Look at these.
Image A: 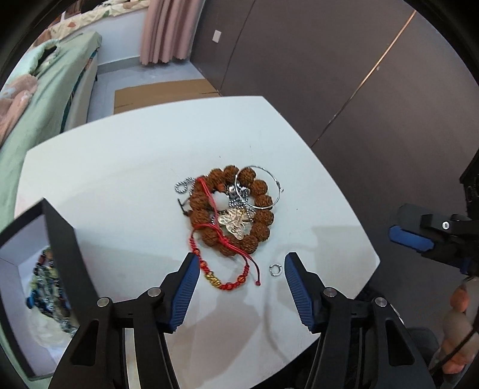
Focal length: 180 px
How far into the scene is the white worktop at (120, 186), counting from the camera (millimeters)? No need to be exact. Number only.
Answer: 158
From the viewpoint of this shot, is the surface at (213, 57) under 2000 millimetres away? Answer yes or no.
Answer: yes
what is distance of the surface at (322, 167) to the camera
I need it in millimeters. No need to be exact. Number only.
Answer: 262
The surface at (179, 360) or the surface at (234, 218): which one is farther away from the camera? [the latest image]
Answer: surface at (234, 218)
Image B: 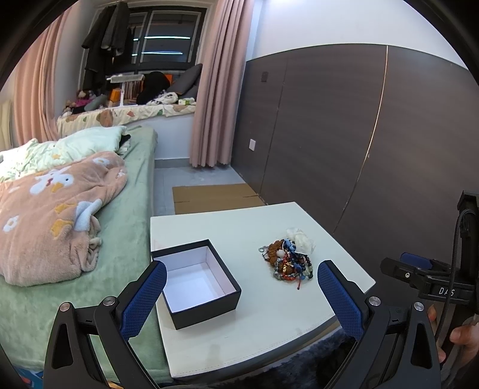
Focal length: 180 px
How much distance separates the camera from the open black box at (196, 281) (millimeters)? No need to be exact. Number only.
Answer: 295
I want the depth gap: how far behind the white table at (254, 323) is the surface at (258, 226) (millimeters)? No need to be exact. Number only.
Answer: 216
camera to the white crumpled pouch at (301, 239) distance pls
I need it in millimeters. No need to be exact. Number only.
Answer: 361
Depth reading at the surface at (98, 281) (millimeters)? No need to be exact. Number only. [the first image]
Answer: 113
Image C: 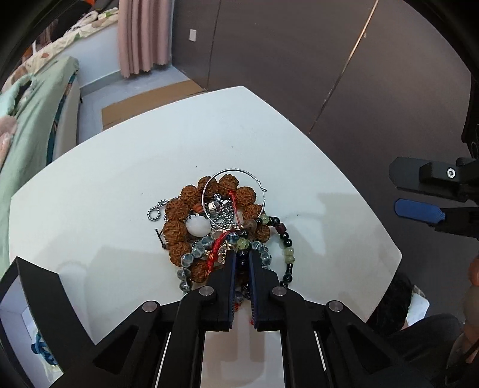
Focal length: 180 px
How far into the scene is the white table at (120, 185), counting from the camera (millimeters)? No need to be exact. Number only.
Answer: 153
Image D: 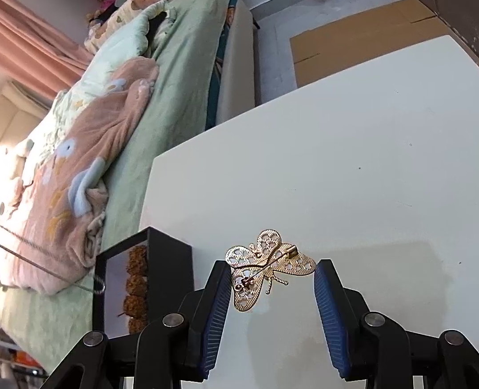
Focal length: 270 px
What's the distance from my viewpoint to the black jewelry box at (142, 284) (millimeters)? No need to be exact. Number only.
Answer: 204
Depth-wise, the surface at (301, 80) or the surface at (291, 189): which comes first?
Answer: surface at (291, 189)
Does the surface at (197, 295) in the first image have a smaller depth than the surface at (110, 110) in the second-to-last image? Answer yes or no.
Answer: yes
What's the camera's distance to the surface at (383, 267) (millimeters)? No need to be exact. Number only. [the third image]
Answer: 155
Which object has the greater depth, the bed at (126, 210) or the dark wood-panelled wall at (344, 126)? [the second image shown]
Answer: dark wood-panelled wall
